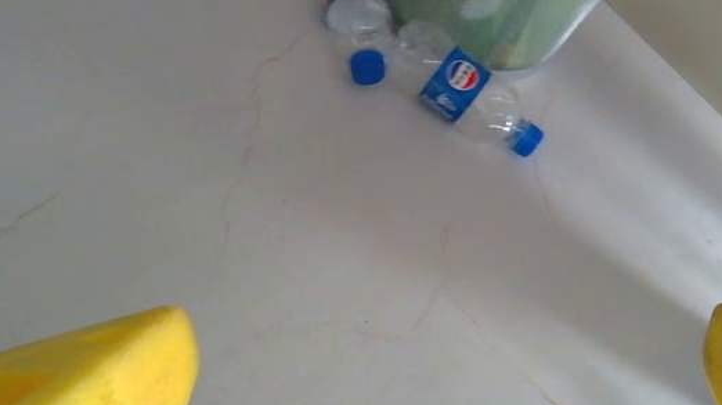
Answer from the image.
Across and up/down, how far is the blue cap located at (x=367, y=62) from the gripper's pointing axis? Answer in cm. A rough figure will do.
7 to the left / 8 down
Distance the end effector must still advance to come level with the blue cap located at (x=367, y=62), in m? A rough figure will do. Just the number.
0.38
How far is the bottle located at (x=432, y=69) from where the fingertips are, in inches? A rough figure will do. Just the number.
15
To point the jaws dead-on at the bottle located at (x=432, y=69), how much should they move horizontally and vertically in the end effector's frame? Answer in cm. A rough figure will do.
1 to the left / 8 down
